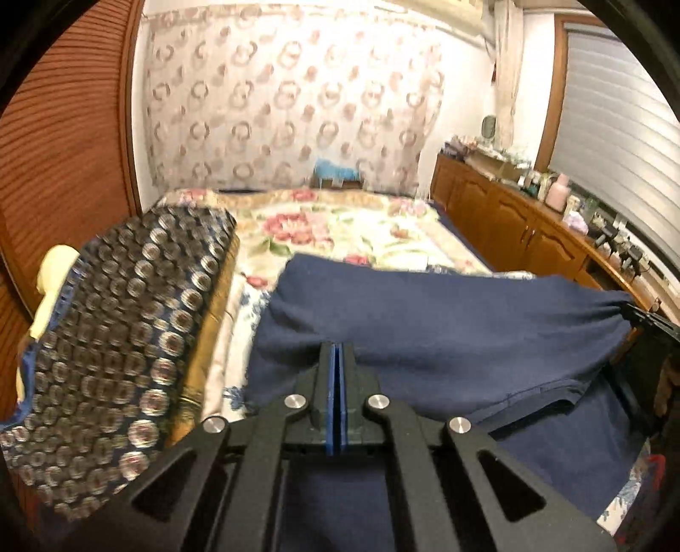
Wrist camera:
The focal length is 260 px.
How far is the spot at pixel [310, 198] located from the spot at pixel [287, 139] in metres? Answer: The segment joining the spot at pixel [310, 198] and the spot at pixel [287, 139] has a length of 0.77 m.
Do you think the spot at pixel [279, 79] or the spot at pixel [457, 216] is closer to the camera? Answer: Weighing the spot at pixel [279, 79] against the spot at pixel [457, 216] for camera distance, the nearer is the spot at pixel [279, 79].
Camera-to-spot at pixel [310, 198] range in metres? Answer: The range from the camera to the spot at pixel [310, 198] is 1.21 m.
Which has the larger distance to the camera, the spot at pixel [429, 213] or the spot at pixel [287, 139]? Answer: Between the spot at pixel [429, 213] and the spot at pixel [287, 139], the one lying at greater depth is the spot at pixel [287, 139].
